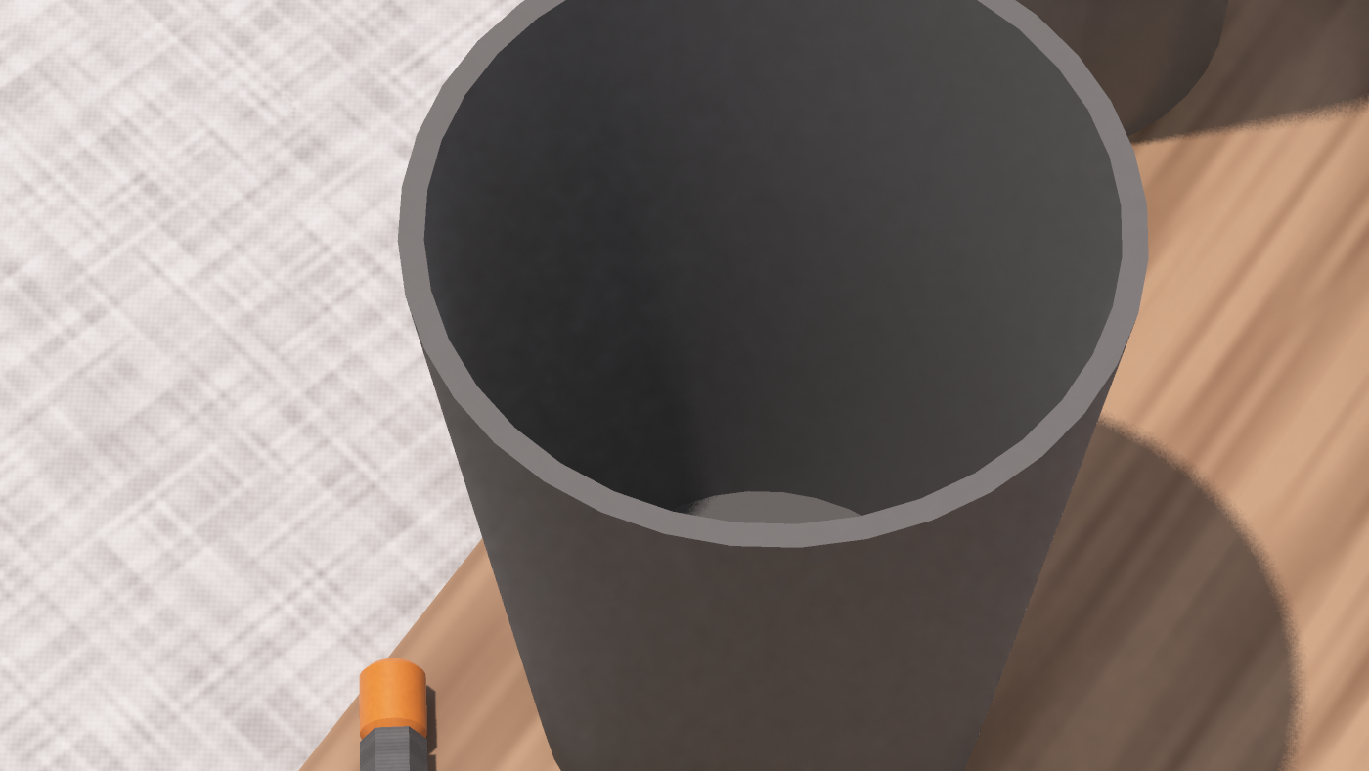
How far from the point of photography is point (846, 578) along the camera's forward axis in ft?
1.721

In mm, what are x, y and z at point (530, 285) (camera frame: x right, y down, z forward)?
(-19, -12, 582)

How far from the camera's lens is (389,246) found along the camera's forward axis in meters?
0.669

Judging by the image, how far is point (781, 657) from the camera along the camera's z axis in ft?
1.783

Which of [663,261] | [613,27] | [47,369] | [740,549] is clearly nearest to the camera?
[740,549]

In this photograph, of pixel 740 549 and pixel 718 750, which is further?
pixel 718 750

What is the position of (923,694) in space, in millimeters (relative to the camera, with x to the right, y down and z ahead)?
(29, 37, 568)

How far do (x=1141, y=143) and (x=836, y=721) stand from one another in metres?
0.143

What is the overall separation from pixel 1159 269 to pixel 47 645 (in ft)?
0.540

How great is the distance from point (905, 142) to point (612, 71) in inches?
1.52

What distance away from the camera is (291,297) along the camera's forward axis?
665 millimetres

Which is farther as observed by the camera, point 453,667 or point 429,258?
point 453,667

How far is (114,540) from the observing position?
644mm

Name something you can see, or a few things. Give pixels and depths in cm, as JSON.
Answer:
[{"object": "cup", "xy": [770, 359], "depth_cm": 61.9}]

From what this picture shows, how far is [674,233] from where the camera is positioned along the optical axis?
23.47 inches

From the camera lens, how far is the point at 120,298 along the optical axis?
2.180ft

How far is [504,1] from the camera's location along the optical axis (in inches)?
27.25
